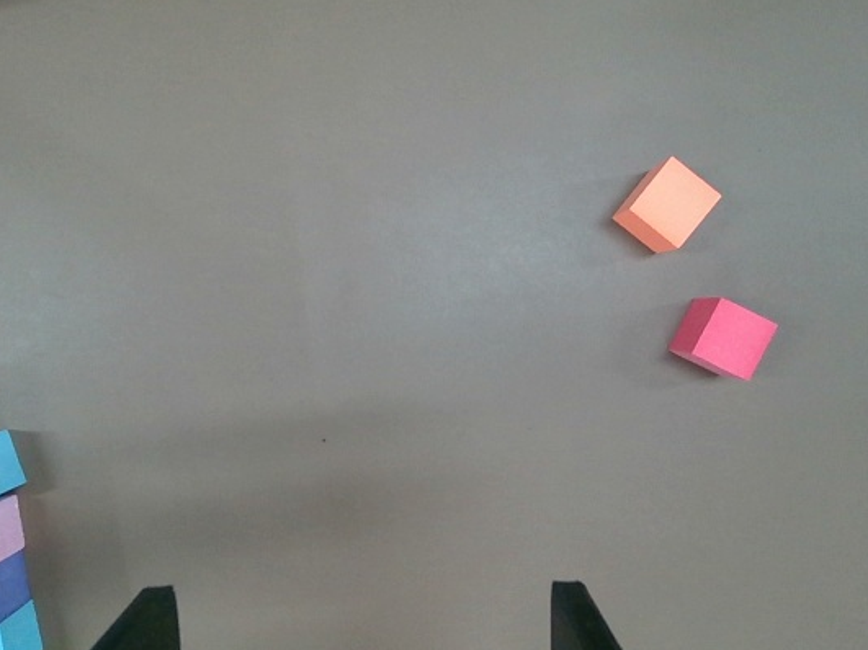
**So how far away from us is the pink block at column 721, row 337 in this picture (inches)?**
approximately 23.5 inches

**How much is the width of the pink block at column 721, row 337 (inches)?**
approximately 3.1 inches

